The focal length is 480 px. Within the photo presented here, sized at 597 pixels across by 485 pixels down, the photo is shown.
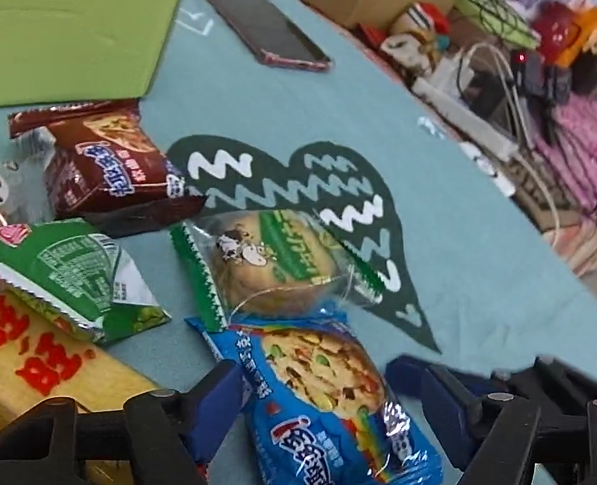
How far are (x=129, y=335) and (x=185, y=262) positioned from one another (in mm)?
45

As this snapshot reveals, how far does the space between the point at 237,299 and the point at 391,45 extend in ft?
2.342

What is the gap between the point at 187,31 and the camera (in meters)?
0.367

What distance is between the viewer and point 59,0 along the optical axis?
0.641ft

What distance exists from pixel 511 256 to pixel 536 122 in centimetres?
69.1

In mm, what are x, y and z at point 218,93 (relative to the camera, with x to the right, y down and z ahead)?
(-56, -102, 315)

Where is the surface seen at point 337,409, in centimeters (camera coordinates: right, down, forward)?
(1.3, 5.7, 15.5)

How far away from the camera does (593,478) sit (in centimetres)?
5.8

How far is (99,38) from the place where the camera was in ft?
0.740

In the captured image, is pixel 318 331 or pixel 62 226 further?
pixel 318 331

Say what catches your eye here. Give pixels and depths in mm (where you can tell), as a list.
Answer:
- desk (469, 219): 335 mm
- phone (267, 27): 420 mm
- brown packet (106, 161): 184 mm
- clear-wrapped round biscuit (273, 264)

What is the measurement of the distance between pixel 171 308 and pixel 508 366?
0.183 m

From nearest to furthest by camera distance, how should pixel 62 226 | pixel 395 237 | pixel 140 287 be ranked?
pixel 62 226 < pixel 140 287 < pixel 395 237

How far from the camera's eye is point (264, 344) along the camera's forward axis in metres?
0.170

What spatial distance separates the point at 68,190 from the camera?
0.177m

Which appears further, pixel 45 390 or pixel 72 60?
pixel 72 60

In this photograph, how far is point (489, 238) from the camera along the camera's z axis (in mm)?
329

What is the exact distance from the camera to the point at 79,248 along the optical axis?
13.6 cm
